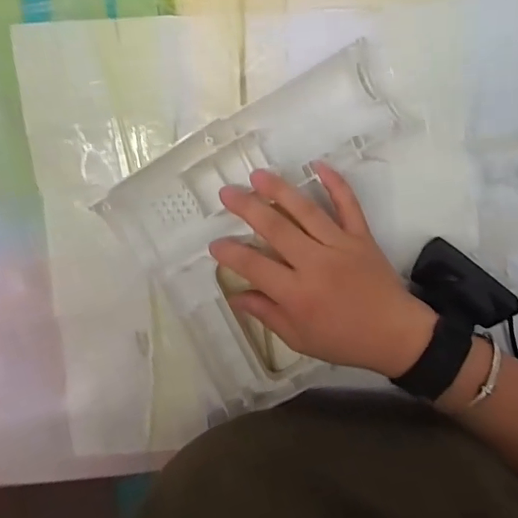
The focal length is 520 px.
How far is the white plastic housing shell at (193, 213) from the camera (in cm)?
35.1
